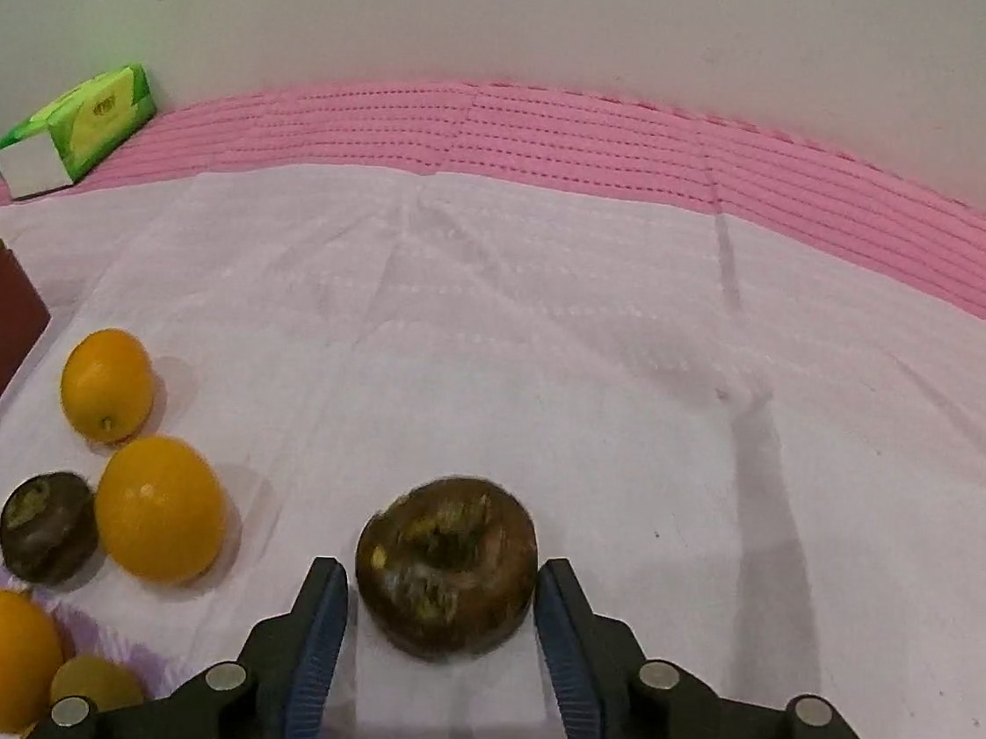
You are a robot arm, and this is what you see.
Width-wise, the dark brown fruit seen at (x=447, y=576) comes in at 0.04 metres.
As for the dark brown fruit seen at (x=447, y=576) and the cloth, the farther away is the cloth.
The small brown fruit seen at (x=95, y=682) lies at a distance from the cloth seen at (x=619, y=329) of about 0.19 metres.
